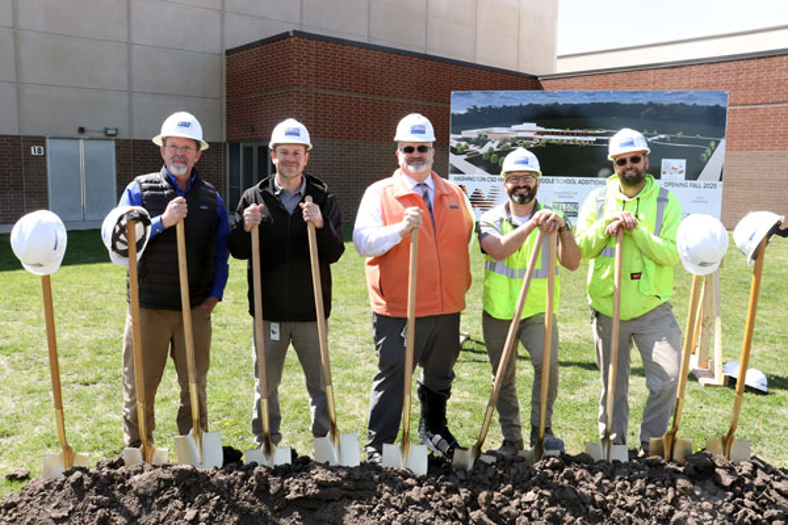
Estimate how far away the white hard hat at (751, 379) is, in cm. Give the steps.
Opposite edges: (723, 366), (767, 384)
Physical size ≈ 40.7 cm
Size in pixels = √((767 - 723)² + (384 - 366)²) = 48 px
Focal length ≈ 670 px
Distance from the camera = focal length · physical size / size in pixels = 670 · 40.7 / 48 = 568.1 cm
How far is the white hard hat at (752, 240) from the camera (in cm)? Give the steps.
Opposite edges: (783, 216), (745, 257)
Physical size ≈ 26.8 cm
Size in pixels = √((783 - 745)² + (257 - 216)²) = 56 px
Distance from the camera = focal length · physical size / size in pixels = 670 · 26.8 / 56 = 320.6 cm
